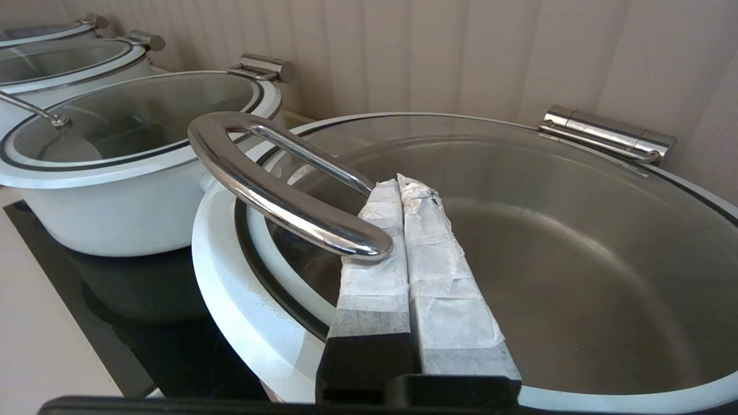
Q: Please compare the surface at <181, 172> and the surface at <301, 63> and say which is nearer to the camera.
A: The surface at <181, 172>.
Q: Please compare the surface at <27, 244> and the surface at <42, 314> and say which is nearer to the camera.
A: The surface at <42, 314>.
Q: Please compare the surface at <528, 116> and the surface at <618, 233> and say which is nearer to the camera.
A: The surface at <618, 233>.
Q: Does the gap between the lens and the surface at <79, 242> exceed 290 millimeters? (yes/no)
A: Yes.
Q: Now find how far the surface at <528, 116> is from the surface at <301, 63>. Answer in millimeters.
A: 387 millimeters.
Q: How much is the distance from the surface at <27, 244> to the surface at <181, 172>? Answer in millimeters.
A: 273 millimeters.
